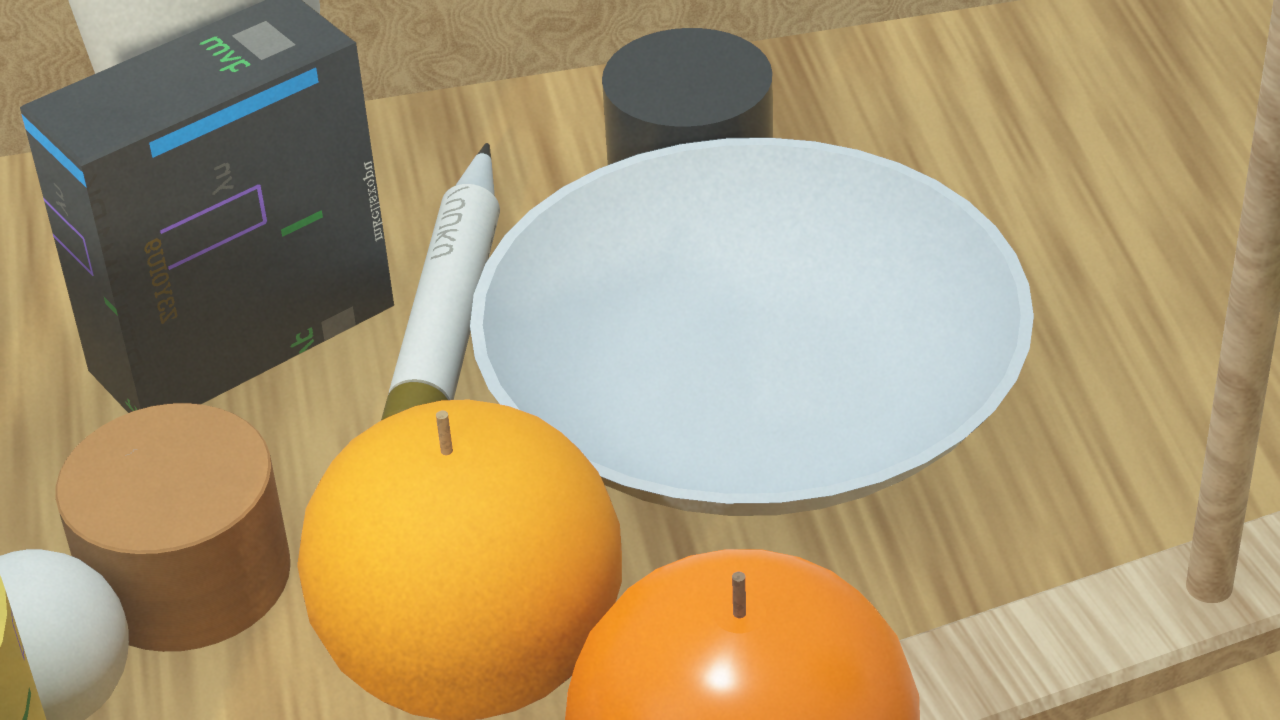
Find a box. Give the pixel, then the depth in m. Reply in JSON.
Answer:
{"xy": [214, 204], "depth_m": 0.580}

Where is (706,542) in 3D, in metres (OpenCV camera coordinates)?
(0.015, 0.042, 0.568)

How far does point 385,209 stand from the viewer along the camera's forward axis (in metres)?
0.668

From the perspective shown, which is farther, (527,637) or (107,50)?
(107,50)

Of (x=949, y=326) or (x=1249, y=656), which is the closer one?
(x=1249, y=656)

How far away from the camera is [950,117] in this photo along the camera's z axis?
0.688 meters

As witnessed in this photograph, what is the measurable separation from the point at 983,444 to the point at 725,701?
157 mm

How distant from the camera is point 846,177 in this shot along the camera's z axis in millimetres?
629

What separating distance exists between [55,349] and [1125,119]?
29.7 centimetres

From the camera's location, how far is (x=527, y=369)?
1.941 feet

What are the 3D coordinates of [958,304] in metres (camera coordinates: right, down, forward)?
(0.078, -0.014, 0.604)

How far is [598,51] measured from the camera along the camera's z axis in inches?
41.58

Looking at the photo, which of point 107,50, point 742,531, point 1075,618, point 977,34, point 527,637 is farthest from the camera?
point 977,34

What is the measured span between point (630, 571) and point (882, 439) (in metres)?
0.070

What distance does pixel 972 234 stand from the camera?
0.606 metres

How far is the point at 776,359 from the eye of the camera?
60.9 cm

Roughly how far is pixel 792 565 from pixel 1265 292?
0.346 ft

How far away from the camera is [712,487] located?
57.5 cm

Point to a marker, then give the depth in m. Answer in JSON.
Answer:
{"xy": [447, 291], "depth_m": 0.616}
